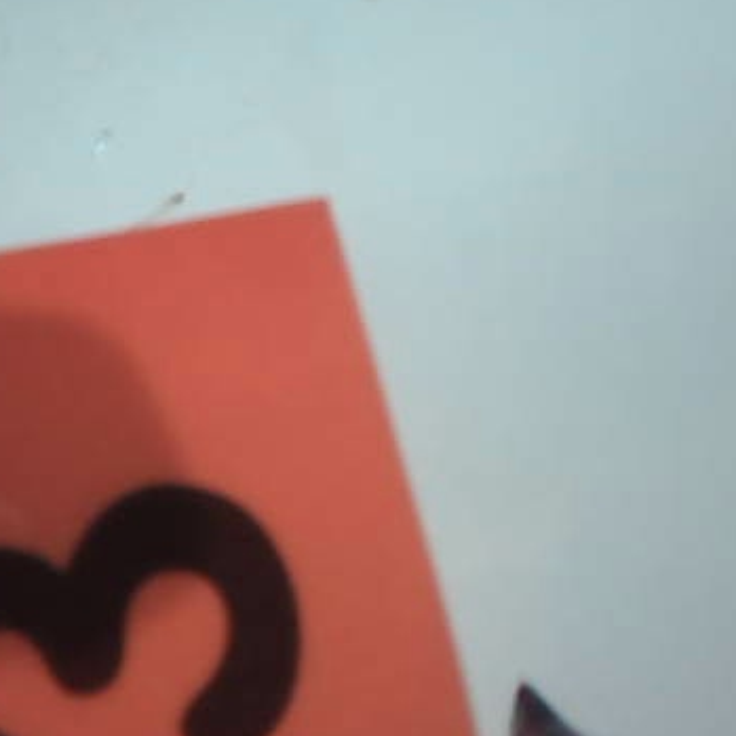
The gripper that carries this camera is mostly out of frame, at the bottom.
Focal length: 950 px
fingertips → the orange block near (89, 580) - 3.1 cm
